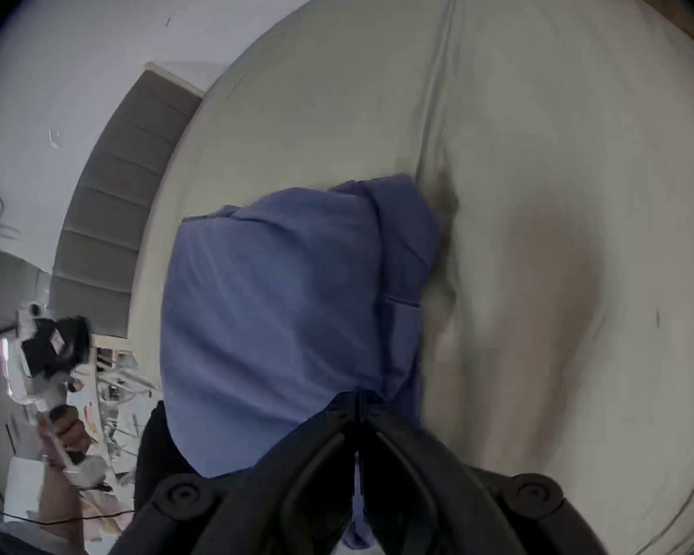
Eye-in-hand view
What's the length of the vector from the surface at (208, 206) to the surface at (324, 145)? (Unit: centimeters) 18.7
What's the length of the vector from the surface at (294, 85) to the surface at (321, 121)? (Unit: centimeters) 11.6
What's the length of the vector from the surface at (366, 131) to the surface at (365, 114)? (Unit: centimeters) 1.8
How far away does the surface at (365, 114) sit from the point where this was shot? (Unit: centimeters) 14.0
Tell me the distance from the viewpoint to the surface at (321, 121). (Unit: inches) 6.5
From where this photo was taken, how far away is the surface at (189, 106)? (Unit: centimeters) 81.8
